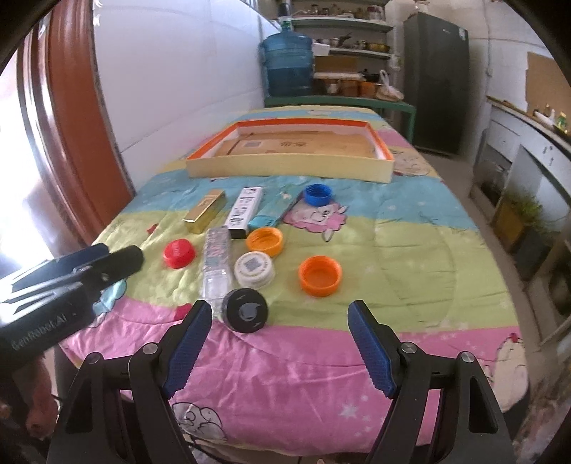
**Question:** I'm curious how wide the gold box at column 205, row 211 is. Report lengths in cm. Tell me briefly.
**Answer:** Somewhere near 2.5 centimeters.

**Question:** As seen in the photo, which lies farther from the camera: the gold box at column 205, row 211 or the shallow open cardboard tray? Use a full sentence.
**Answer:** The shallow open cardboard tray is the more distant one.

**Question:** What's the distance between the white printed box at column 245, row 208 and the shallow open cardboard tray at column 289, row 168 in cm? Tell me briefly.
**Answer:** Close to 9.3 centimeters.

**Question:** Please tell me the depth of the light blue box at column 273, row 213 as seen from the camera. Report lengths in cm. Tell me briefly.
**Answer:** It's about 21.5 centimeters away.

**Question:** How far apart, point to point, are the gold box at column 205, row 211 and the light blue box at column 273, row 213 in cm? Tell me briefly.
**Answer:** Straight line: 7.3 centimeters.

